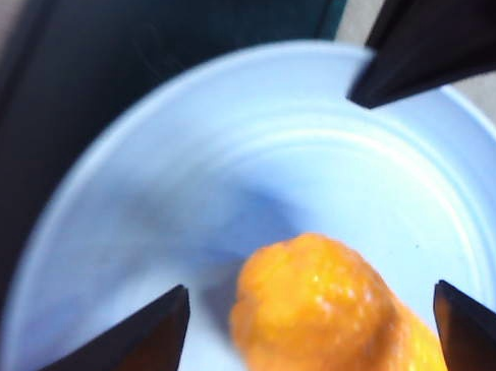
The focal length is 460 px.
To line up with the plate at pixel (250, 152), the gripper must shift left.
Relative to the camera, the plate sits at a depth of 184 mm.
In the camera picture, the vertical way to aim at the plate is up.
